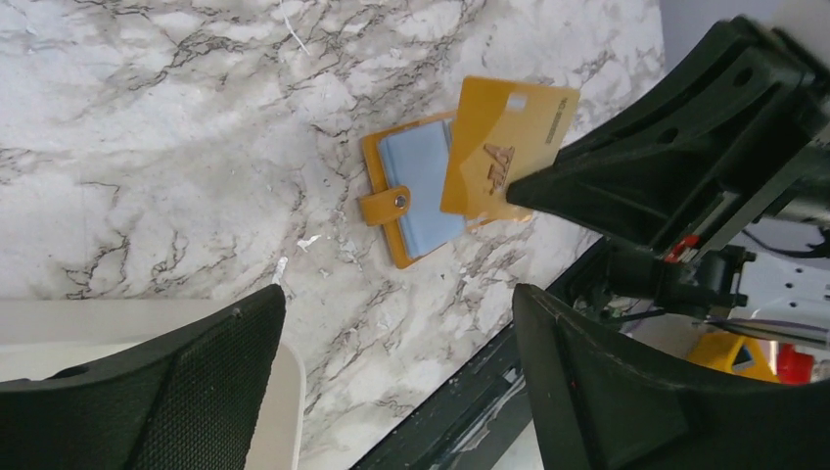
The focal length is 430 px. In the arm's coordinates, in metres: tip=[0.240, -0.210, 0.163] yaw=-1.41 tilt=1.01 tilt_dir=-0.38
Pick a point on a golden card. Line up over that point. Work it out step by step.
Golden card: pixel (514, 117)
Where the gripper would land: (251, 258)
Error right in the image ≈ 0.077 m
Error up in the image ≈ 0.074 m
Image right, in the arm's axes = (cos(yaw), sin(yaw)) = (cos(-1.41), sin(-1.41)) = (0.160, -0.987)
Image up, in the arm's axes = (-sin(yaw), cos(yaw)) = (0.987, 0.160)
Move = error right · image right + error up · image up = 0.077 · (0.160, -0.987) + 0.074 · (0.987, 0.160) = (0.085, -0.064) m
Target = tip + move = (0.240, -0.210) + (0.085, -0.064) = (0.325, -0.274) m
Distance to move = √(0.085² + (-0.064)²) = 0.106 m
Already lined up (within 0.02 m)? 0.106 ≥ 0.02, so no
